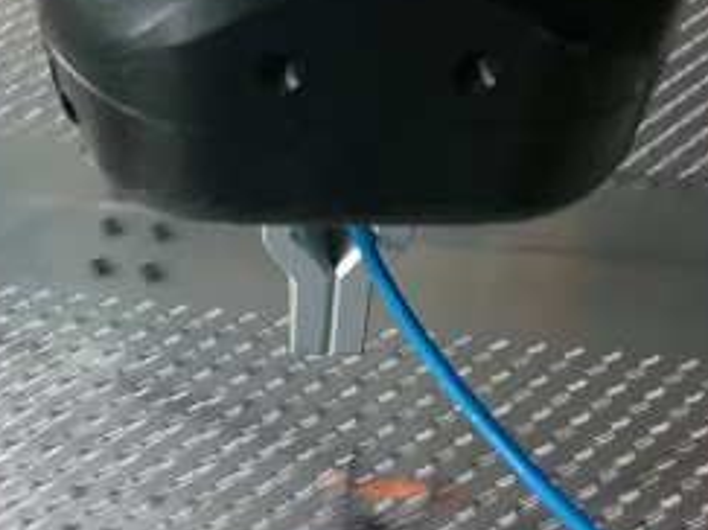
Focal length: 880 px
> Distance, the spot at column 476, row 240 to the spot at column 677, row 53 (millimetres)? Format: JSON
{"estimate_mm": 221}
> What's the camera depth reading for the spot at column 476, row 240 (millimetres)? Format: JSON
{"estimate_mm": 539}
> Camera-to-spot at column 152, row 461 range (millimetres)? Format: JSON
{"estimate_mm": 446}
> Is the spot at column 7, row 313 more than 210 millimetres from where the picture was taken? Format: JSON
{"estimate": true}
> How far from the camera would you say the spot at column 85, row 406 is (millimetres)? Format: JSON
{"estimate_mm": 460}
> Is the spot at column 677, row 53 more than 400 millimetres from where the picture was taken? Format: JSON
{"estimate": true}
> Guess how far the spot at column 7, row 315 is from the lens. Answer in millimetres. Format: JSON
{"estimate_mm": 487}
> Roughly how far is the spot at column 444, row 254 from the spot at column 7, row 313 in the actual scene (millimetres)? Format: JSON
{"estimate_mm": 256}
